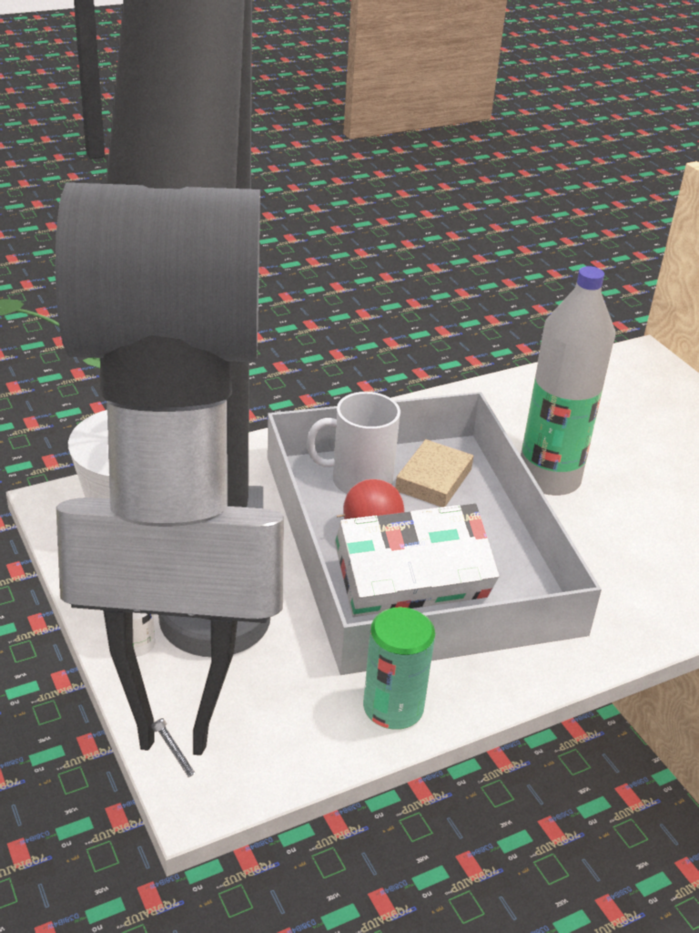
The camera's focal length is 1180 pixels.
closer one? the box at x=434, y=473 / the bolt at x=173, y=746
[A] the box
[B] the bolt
[B] the bolt
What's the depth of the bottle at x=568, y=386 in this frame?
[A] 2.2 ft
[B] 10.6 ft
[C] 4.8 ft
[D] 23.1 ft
[C] 4.8 ft
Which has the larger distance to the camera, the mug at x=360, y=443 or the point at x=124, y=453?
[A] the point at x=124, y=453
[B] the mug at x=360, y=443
[B] the mug at x=360, y=443
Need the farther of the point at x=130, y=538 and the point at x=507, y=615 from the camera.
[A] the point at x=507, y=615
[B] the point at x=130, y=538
[A] the point at x=507, y=615
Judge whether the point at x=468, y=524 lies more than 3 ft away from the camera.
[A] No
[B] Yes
[B] Yes
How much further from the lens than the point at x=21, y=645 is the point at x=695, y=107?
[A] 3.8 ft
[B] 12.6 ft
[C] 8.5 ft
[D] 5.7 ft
[C] 8.5 ft
